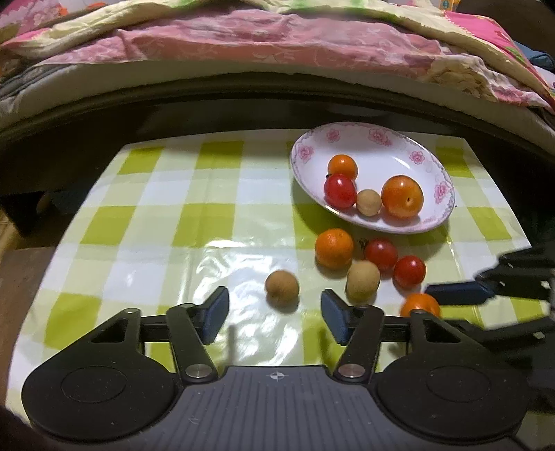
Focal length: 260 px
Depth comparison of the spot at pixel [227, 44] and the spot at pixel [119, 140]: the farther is the spot at pixel [119, 140].
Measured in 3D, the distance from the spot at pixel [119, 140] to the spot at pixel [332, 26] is 35.4 centimetres.
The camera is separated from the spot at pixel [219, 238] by 23.2 centimetres.
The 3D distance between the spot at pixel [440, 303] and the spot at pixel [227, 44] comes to 32.6 centimetres.
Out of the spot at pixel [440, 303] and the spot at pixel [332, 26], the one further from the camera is the spot at pixel [332, 26].
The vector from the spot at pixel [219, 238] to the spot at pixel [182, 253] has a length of 3.6 centimetres.
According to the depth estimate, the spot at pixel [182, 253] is 22.0 centimetres from the camera.
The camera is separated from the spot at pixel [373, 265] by 19.3 centimetres.
